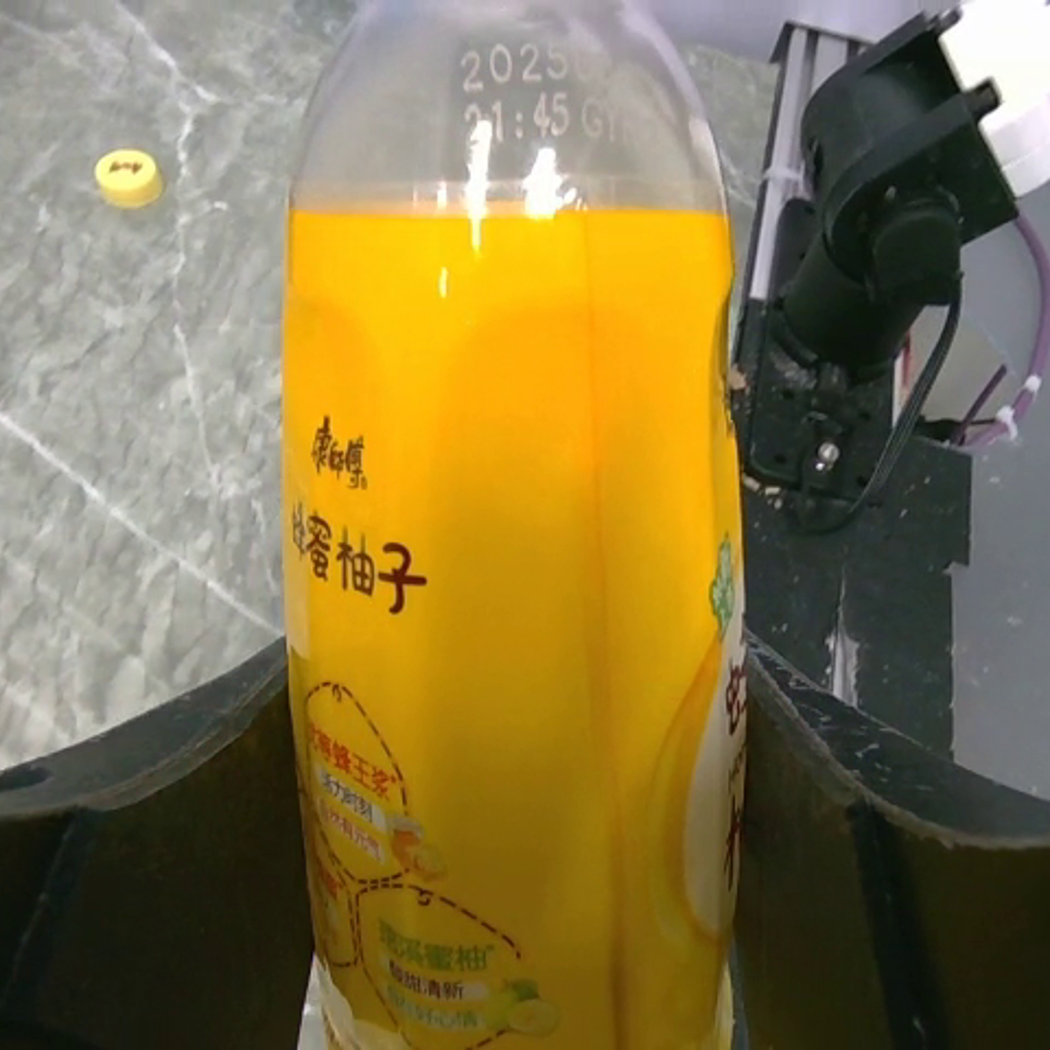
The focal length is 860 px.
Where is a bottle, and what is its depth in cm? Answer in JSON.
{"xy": [512, 545], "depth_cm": 7.7}
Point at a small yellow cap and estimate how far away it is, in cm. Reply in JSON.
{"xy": [127, 173], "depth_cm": 43.2}
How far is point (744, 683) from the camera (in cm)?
10.1
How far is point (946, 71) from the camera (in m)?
0.32
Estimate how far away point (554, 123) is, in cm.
7.3
